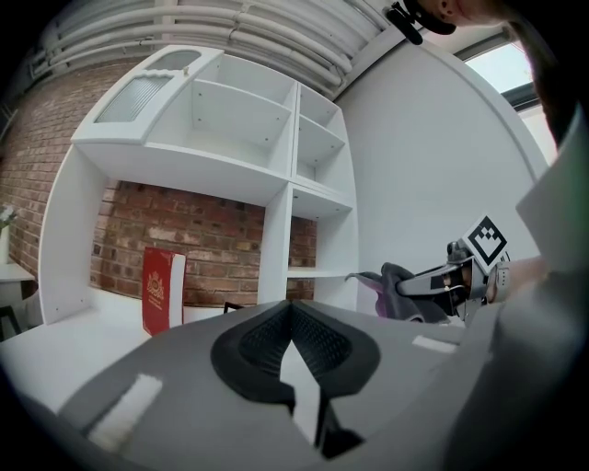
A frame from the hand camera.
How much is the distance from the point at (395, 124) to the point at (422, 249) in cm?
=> 79.7 cm
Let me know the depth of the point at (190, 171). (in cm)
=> 32.7 cm
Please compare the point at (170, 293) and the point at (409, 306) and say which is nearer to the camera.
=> the point at (409, 306)
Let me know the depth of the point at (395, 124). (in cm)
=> 64.0 cm
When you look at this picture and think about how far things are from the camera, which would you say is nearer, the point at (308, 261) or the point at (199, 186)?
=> the point at (199, 186)
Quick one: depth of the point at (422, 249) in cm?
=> 51.3 cm
